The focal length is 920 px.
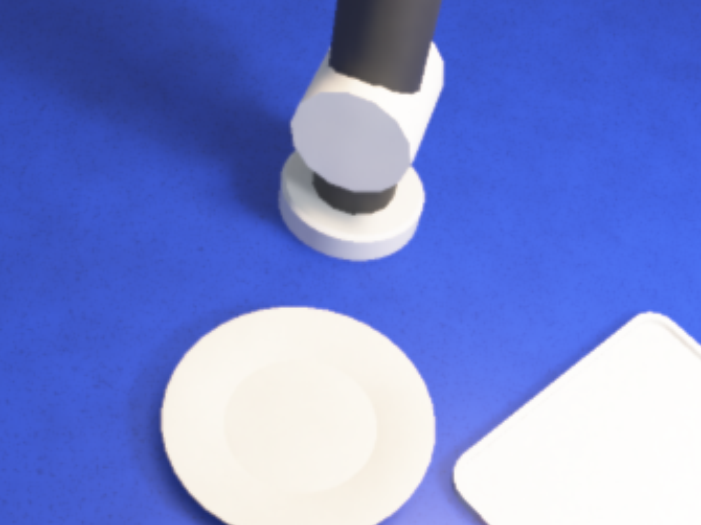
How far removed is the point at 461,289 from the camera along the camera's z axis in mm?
877

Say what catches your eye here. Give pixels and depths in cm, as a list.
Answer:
- plate (298,425): 75.5 cm
- tray (632,471): 76.9 cm

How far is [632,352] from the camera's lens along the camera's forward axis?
2.801 feet

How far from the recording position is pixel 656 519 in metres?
0.742

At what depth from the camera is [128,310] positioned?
31.88 inches

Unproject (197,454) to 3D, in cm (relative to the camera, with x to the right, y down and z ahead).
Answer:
(-11.8, 14.9, 71.8)

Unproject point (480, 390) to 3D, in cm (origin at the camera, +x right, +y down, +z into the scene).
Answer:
(11.6, 11.3, 80.6)

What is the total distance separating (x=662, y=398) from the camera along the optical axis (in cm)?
82.4

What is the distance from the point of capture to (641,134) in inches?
41.96

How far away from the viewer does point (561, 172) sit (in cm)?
100.3

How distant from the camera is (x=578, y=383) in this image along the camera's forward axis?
82.2cm
